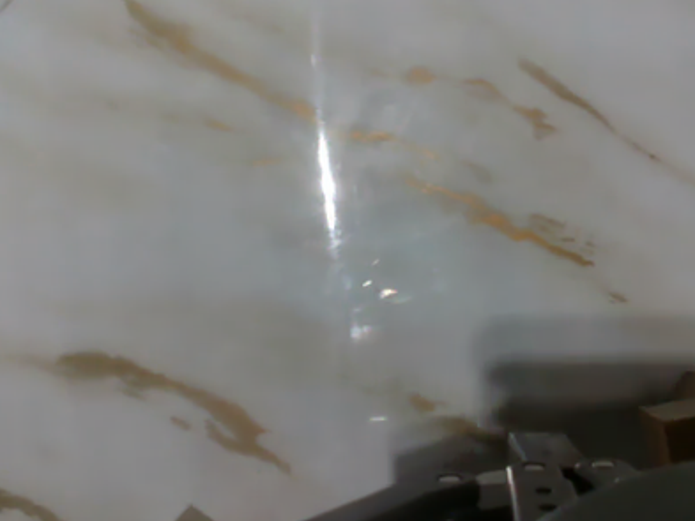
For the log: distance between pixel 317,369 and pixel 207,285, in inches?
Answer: 2.4 inches
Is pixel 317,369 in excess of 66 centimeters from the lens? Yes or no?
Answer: no
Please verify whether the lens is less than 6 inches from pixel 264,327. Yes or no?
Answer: no
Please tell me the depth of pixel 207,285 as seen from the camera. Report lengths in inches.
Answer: 13.8 inches
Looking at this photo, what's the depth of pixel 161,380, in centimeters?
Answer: 35.0 centimeters
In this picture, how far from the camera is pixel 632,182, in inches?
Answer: 13.2 inches
